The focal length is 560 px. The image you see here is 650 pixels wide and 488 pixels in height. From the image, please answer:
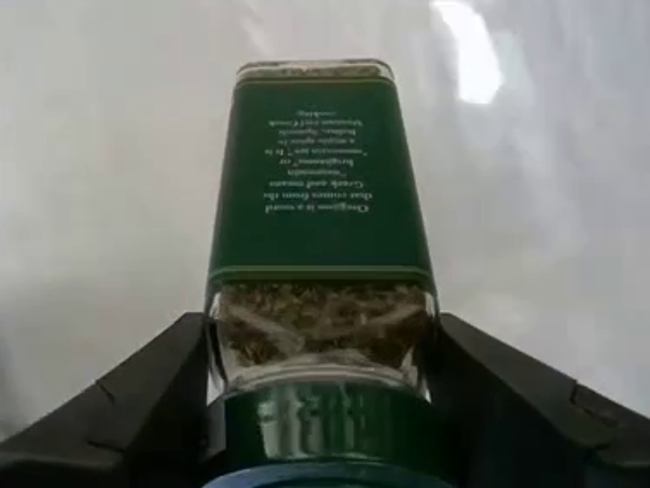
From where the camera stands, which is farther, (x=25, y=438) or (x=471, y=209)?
(x=471, y=209)

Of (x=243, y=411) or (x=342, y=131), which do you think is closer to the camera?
(x=243, y=411)

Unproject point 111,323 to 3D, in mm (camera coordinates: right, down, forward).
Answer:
(-118, 44, 297)

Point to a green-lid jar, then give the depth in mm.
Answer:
(319, 297), 95 mm

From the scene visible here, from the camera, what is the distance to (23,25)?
0.272 metres

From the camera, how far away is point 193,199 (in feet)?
0.916

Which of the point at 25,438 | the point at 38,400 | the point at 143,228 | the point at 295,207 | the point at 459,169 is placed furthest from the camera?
the point at 38,400

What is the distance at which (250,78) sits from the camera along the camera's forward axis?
0.136 m

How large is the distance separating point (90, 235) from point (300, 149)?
0.210 meters

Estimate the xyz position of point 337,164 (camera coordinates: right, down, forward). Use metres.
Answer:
(0.002, -0.016, 0.114)

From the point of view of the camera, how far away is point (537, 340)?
0.274m

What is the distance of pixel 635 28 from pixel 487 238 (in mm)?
106

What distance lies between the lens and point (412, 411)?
0.083m

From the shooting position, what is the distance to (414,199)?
0.112m

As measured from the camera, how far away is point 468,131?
0.851ft

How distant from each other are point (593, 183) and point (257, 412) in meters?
0.225

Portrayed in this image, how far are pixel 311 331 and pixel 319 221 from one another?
2.2 centimetres

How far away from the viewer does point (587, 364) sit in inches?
10.78
